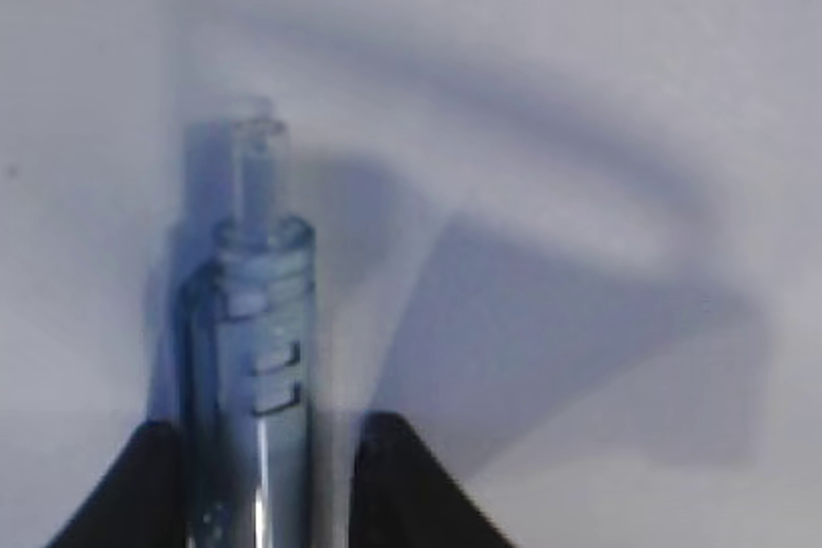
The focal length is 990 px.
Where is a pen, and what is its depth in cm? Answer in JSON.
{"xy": [248, 309], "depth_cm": 9.8}
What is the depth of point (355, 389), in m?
0.113
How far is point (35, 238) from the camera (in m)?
0.109
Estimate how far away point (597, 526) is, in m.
0.118
